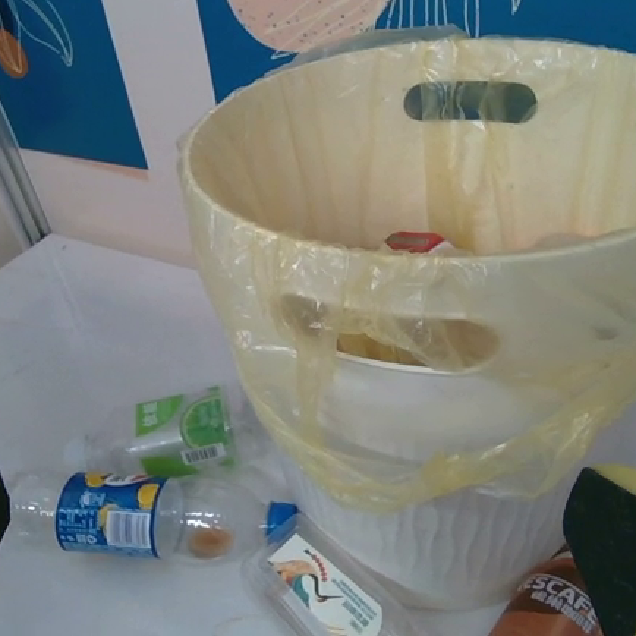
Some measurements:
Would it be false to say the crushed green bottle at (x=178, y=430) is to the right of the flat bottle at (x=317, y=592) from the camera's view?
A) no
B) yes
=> B) yes
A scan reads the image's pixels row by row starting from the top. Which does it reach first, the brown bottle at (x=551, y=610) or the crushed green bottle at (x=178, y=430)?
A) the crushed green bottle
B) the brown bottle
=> A) the crushed green bottle
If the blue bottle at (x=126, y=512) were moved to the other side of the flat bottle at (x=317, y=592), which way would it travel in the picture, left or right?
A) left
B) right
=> B) right
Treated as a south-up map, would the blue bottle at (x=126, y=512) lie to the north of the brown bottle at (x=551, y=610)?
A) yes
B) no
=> B) no
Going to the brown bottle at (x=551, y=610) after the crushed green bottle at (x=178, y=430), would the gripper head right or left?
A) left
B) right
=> B) right
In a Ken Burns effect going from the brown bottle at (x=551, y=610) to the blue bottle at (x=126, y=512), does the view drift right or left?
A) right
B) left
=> B) left
